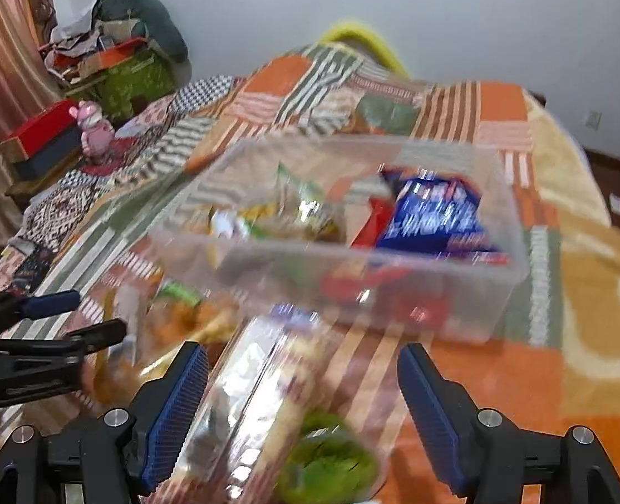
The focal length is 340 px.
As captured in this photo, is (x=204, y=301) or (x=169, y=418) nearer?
(x=169, y=418)

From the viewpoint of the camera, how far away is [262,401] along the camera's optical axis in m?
0.12

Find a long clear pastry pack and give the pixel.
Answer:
[255,425]

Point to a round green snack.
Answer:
[328, 464]

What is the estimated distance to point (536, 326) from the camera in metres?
0.21

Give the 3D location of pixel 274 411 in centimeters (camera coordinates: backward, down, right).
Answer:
(-12.1, 6.1, -1.3)

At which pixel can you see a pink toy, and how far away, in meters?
[94,130], 0.915 meters

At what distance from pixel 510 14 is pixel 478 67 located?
0.32 meters

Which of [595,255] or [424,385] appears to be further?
[595,255]

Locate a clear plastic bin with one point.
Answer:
(489, 280)

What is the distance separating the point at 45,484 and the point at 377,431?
16.9cm

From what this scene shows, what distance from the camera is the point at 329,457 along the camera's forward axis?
0.440 ft

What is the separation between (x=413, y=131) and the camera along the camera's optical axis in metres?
0.57

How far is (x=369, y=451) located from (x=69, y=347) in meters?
0.18

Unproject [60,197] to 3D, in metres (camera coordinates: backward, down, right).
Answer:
(-0.739, -0.154, -0.666)

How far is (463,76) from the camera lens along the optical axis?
1331mm

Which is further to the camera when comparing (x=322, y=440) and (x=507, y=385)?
(x=507, y=385)

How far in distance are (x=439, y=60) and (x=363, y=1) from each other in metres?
0.43

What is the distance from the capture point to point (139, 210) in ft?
1.29

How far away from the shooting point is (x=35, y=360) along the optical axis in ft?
0.45

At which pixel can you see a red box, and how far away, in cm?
(44, 136), 82.5 cm

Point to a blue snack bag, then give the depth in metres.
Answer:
[433, 219], 0.211 metres

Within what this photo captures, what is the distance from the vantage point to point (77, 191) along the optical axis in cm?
75.3
